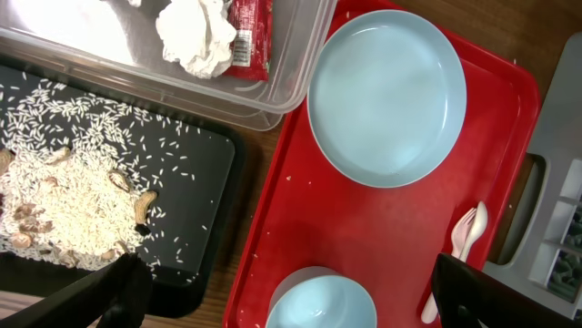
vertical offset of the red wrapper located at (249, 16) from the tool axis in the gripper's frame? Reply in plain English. Should be 8 cm up.
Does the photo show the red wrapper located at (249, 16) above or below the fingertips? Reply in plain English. The red wrapper located at (249, 16) appears above the fingertips in the photo.
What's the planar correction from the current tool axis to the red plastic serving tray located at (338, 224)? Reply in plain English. Shift 5 cm right and 14 cm down.
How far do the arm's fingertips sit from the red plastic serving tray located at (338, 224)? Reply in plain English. It measures 25 cm.
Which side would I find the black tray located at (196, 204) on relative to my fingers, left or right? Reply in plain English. Hmm, left.
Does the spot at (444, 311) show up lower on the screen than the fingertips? Yes.
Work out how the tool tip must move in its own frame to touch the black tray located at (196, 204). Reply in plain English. Move the gripper 10 cm left, 10 cm down and 18 cm forward.
